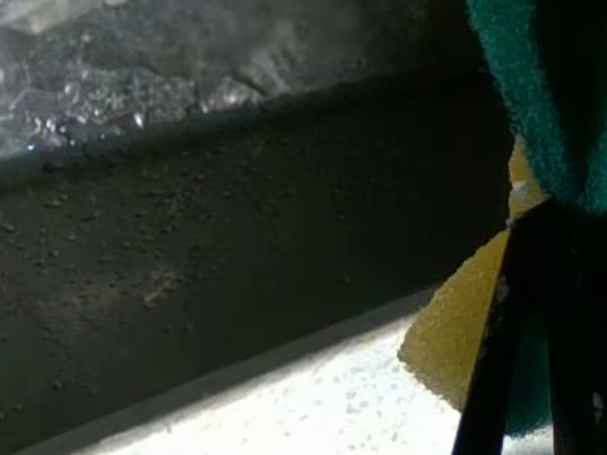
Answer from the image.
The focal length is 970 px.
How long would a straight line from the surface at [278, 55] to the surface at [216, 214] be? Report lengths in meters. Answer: 0.131 m
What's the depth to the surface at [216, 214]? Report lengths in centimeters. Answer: 42.1 cm
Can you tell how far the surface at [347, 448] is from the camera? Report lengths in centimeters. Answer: 33.8 cm
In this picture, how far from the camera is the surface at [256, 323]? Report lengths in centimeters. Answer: 34.2 cm
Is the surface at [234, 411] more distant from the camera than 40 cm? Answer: no
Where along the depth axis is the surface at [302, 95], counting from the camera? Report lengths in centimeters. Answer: 52.9 cm
